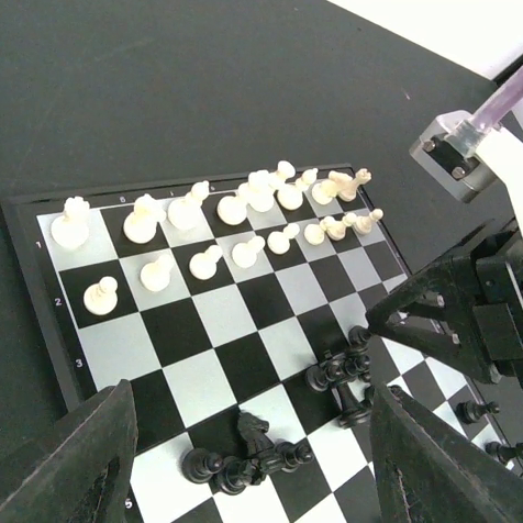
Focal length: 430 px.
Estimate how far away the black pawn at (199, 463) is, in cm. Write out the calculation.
Physical size ≈ 1.5 cm
Edges: (188, 452), (212, 476)
Size in pixels = √((212 − 188)² + (476 − 452)²) = 34 px
Distance from the camera = focal length × physical size ÷ size in pixels = 430 × 1.5 ÷ 34 = 19.0 cm
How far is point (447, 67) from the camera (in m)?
0.682
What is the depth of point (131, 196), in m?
0.254
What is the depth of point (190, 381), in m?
0.220
